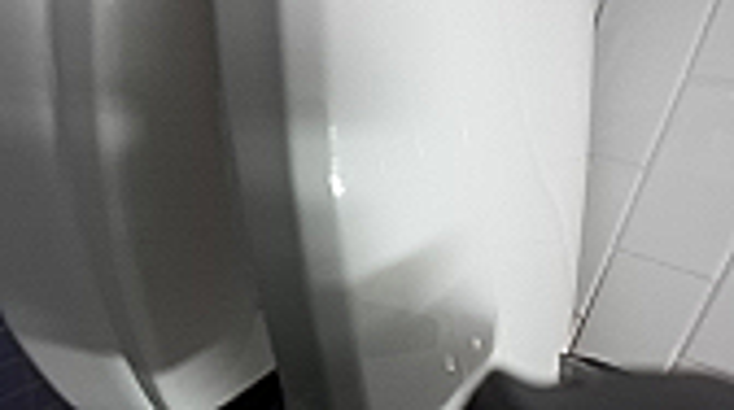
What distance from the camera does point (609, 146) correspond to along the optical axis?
0.359 m

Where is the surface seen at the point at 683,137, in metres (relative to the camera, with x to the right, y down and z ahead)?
(0.273, -0.067, 0.331)

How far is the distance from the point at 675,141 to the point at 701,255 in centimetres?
9.9

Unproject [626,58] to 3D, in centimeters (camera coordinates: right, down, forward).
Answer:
(23.6, -14.0, 34.7)

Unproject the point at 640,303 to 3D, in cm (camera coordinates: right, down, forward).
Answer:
(25.6, 8.0, 35.9)

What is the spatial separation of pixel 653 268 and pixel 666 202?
0.195ft

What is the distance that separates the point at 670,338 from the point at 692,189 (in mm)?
133

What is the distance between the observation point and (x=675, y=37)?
0.327m

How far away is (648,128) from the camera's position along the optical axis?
34.3cm

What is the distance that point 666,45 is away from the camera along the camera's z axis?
331 millimetres

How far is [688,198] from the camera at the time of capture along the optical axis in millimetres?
332

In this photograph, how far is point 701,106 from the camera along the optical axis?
32.2cm

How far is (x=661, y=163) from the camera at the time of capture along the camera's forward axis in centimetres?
34.0

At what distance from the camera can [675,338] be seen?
0.347 meters

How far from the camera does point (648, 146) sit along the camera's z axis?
0.344 m

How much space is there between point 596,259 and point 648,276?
4.3cm

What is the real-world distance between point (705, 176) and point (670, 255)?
0.234 feet
